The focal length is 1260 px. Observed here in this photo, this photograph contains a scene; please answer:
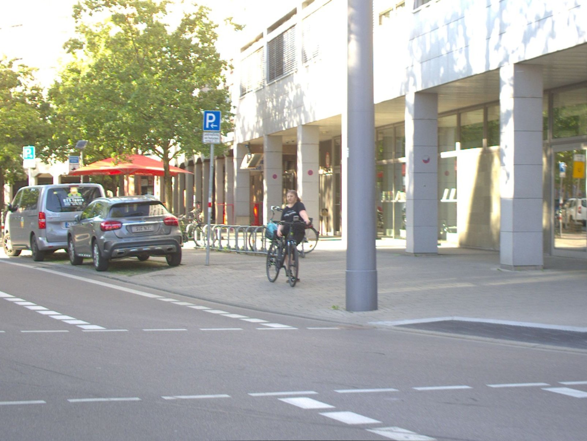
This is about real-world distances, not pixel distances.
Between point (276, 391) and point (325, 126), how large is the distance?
3174 centimetres

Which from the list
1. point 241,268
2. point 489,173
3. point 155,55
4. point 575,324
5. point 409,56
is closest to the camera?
point 575,324

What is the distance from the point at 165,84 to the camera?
42.0m

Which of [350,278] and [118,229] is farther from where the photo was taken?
[118,229]

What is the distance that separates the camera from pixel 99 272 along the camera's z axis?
20.9 metres

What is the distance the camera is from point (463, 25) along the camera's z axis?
2536cm

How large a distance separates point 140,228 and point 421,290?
9678 mm

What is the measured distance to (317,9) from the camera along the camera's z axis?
39414 mm

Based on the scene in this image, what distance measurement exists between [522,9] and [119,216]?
9.14 metres

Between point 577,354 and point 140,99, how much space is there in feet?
103

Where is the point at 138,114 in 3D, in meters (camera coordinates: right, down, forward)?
(-5.09, -3.45, 41.46)

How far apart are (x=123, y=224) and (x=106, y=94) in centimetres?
1617

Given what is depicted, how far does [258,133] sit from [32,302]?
119ft

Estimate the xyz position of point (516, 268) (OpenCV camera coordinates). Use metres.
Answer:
(3.56, 0.75, 19.99)

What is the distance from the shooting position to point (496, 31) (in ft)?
77.1

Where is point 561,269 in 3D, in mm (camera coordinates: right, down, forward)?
(4220, 758, 19760)

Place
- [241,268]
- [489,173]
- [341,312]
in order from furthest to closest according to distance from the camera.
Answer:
1. [489,173]
2. [241,268]
3. [341,312]

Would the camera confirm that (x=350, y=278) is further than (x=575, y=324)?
Yes

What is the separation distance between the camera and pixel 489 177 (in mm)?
31355

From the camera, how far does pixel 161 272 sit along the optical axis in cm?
2147

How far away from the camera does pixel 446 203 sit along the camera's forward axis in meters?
35.1

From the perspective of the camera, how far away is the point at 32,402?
7849mm

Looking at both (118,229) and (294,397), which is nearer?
(294,397)
